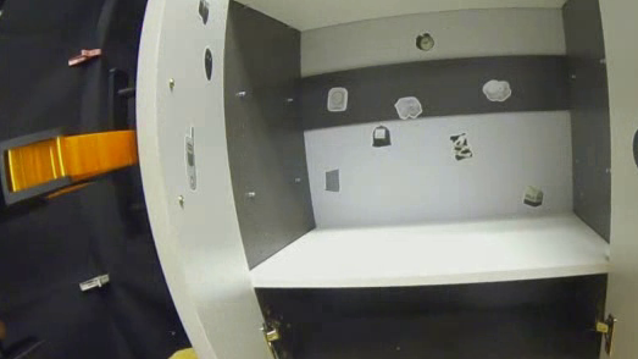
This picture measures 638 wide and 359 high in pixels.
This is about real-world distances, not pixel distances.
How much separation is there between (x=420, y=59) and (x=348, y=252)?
39.3 centimetres

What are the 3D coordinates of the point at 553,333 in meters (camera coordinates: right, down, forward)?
(0.369, 0.292, 0.510)

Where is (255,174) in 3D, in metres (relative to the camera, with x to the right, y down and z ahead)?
(-0.098, -0.011, 0.595)

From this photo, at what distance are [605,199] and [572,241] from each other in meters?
0.082

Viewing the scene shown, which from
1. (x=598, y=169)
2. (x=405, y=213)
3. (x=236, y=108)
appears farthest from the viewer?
(x=405, y=213)

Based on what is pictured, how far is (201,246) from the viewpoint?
445mm

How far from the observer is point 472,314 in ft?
2.117

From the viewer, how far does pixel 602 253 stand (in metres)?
0.373

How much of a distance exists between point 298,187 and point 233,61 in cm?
28.8

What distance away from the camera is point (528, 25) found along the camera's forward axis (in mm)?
569

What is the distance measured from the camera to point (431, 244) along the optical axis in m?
0.539

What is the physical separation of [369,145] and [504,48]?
0.312 m

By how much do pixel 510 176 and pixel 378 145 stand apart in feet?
0.800

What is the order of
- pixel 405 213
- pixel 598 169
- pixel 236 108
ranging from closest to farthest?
pixel 598 169, pixel 236 108, pixel 405 213

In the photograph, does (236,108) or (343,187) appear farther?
(343,187)

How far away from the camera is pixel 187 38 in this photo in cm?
43.1

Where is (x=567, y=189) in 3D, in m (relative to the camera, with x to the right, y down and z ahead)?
(0.425, 0.013, 0.575)

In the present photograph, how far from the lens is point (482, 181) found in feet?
2.082

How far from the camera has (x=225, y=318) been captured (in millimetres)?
453

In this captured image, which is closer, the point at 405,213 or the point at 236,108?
the point at 236,108

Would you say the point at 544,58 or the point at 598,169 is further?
the point at 544,58

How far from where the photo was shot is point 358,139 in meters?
0.714

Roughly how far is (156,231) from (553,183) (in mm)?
612
